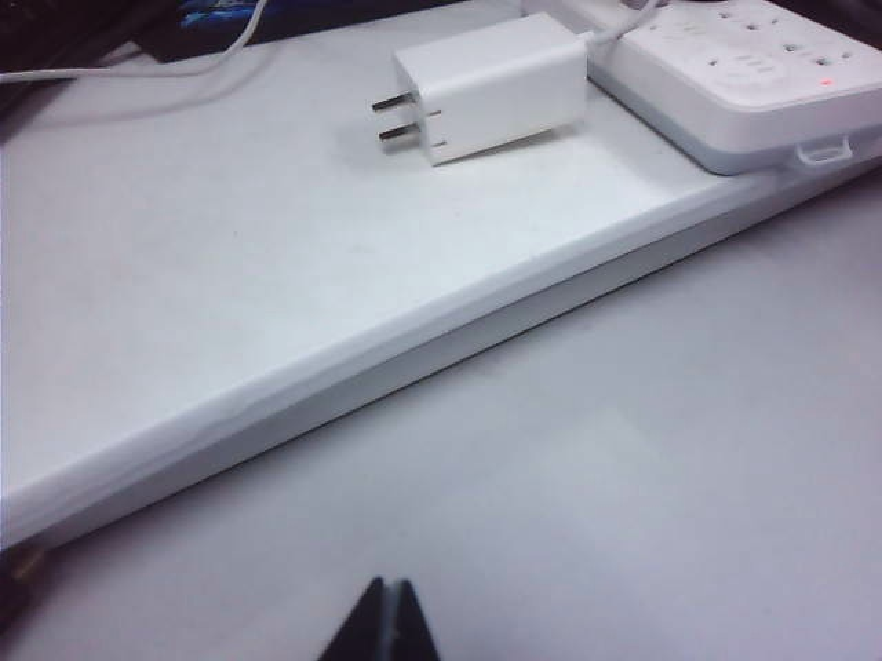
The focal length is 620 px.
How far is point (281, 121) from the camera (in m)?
0.273
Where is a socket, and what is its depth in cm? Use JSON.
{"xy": [750, 77], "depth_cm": 23.0}
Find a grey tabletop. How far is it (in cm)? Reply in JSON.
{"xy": [620, 455], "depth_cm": 20.8}
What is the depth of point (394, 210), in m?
0.225
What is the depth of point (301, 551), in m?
0.187
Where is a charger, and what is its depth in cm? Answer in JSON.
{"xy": [496, 86], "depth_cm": 23.4}
